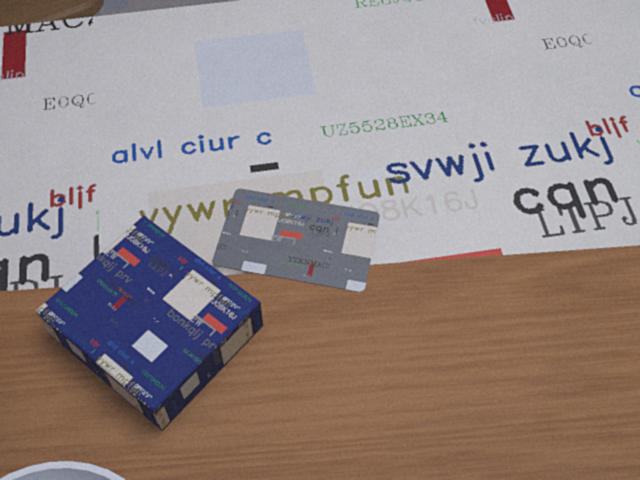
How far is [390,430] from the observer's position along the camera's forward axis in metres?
0.418

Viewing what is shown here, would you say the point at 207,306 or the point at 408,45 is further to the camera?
the point at 408,45

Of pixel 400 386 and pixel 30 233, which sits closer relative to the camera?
pixel 400 386

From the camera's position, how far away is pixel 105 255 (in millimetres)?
440

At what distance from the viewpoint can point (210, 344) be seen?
41.3cm

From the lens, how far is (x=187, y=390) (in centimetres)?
41.4

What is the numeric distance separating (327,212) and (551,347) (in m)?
0.144

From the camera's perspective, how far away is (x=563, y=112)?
1.748ft

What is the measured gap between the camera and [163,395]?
398 mm

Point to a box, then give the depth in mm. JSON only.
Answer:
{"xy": [152, 320], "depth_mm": 420}

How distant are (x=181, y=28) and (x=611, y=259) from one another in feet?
1.033

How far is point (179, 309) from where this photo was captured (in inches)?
16.66

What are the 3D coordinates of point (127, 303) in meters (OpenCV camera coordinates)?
(-0.096, 0.032, 0.425)

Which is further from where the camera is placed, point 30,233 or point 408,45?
point 408,45

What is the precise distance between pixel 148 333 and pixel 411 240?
0.515 feet

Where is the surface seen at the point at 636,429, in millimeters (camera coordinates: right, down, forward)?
(156, 93, 419)

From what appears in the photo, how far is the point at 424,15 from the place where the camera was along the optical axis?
22.85 inches

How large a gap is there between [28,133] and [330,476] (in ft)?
0.926
